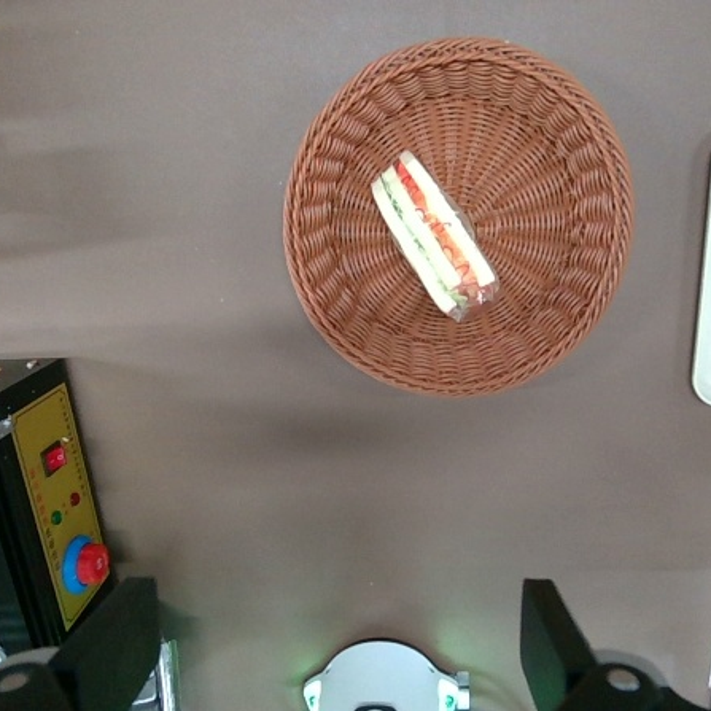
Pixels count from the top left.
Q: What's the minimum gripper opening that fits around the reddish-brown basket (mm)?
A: 286 millimeters
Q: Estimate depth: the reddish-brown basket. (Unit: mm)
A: 526 millimeters
